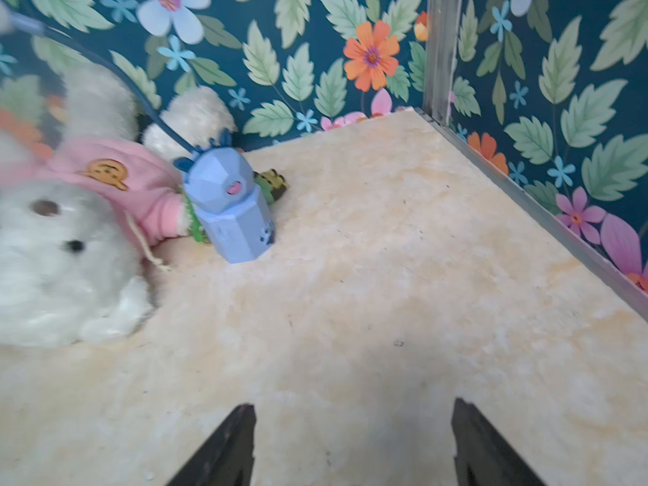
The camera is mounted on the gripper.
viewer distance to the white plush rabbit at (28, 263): 0.227 m
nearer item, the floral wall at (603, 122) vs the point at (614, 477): the point at (614, 477)
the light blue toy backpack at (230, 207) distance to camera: 0.281 m
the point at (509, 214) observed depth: 0.300 m
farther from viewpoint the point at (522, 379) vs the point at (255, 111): the point at (255, 111)
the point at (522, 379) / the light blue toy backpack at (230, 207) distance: 0.258 m
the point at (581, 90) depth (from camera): 0.289 m
